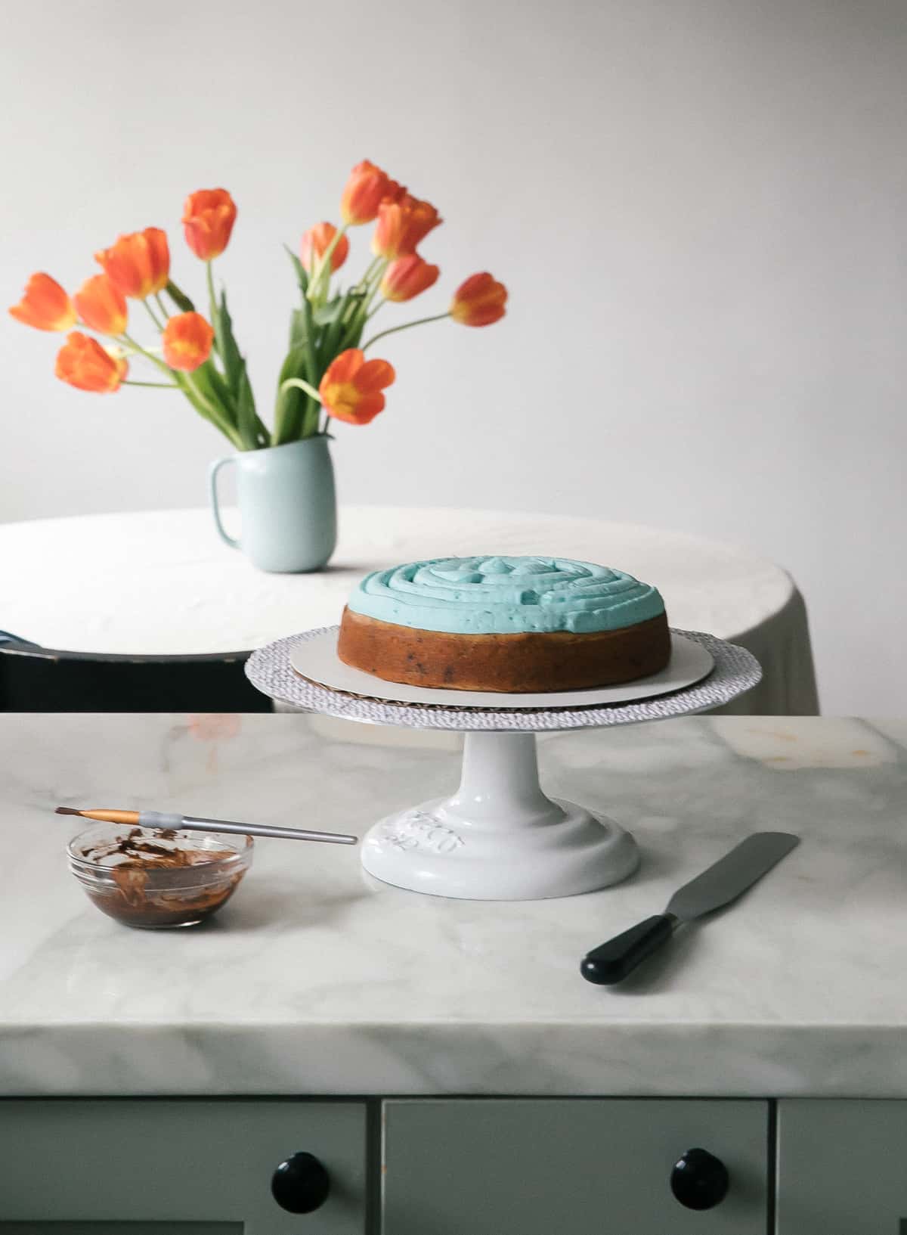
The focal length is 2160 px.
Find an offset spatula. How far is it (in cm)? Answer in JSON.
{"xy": [688, 907], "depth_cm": 126.0}
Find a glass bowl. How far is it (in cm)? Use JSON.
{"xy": [158, 873], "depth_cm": 122.7}
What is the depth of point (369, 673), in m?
1.294
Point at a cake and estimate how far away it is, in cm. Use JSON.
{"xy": [505, 624], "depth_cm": 125.1}
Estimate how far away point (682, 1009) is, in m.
1.155
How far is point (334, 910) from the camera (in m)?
1.278
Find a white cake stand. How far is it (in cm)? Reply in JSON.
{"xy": [497, 783], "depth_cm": 131.4}
